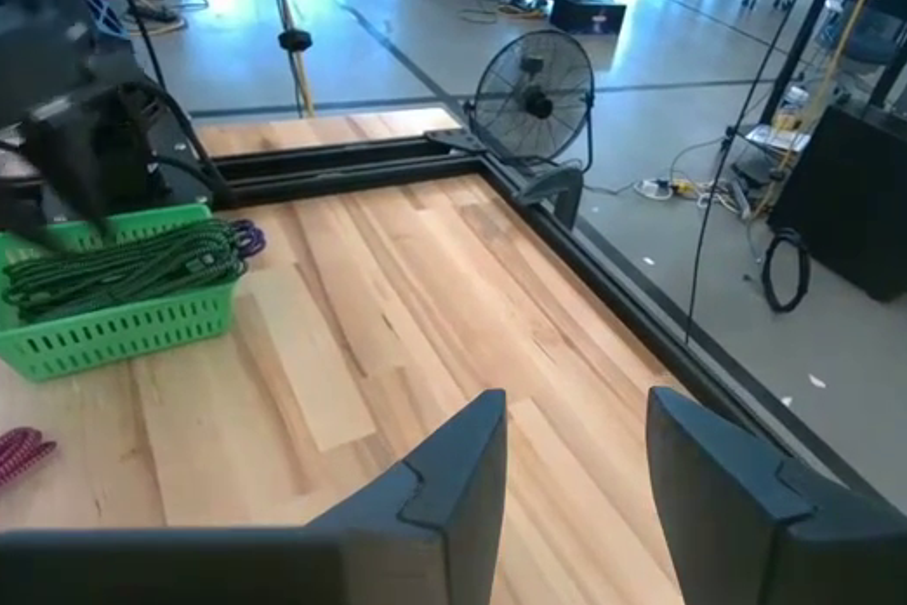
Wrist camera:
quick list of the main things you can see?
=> A wooden tabletop, a basket, bundled cords, a black fan, some cables and a pair of dark gripper fingers.
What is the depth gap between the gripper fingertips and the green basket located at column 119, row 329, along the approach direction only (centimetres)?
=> 25.4 cm
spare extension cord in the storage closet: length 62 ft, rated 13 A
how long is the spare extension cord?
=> 62 ft
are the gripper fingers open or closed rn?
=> Open, with a gap between them.
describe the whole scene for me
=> A gripper with two dark fingers is over a wood-plank tabletop with a black frame along its edges. On the left there's a green plastic basket holding dark patterned cord, with a bit of pinkish-red cord nearer the camera. Past the table there's a black fan and a grey floor with cables and equipment on it.
